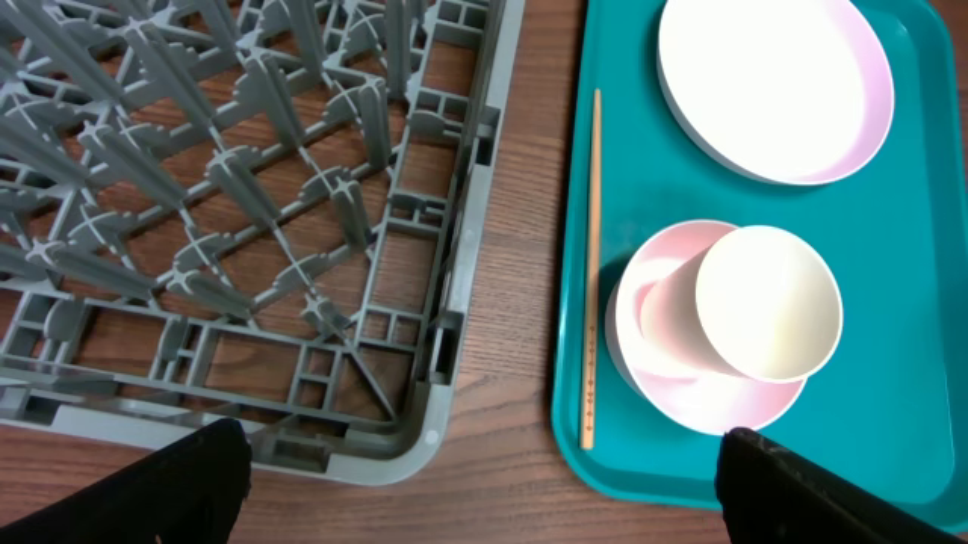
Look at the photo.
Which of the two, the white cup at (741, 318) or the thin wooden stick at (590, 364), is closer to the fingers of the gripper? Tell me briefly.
Go with the white cup.
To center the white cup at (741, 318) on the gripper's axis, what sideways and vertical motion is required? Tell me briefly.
The gripper should go 121 mm right and 48 mm down.
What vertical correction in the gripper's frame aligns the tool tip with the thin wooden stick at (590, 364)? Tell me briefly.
You'd move 111 mm down.
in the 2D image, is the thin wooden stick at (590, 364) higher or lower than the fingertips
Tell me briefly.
In the 2D image, the thin wooden stick at (590, 364) appears higher than the fingertips.
